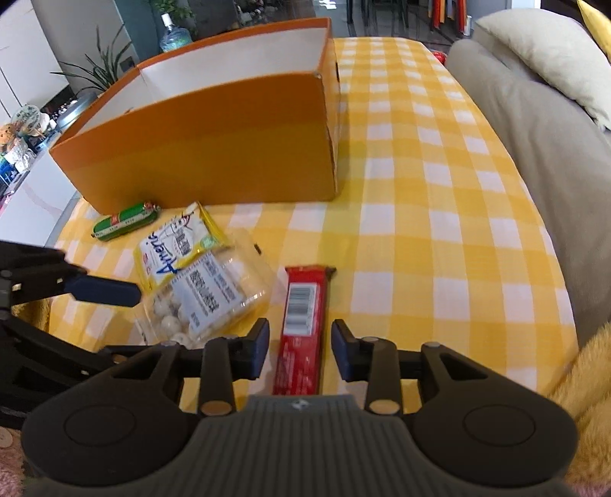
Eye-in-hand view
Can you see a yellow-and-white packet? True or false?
true
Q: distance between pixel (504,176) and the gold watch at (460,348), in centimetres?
There isn't a gold watch in this view.
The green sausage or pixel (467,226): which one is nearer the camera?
It looks like pixel (467,226) is nearer.
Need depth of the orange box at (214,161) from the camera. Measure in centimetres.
Its depth is about 20.5 cm.
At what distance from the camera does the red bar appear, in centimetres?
16.2 cm from the camera.
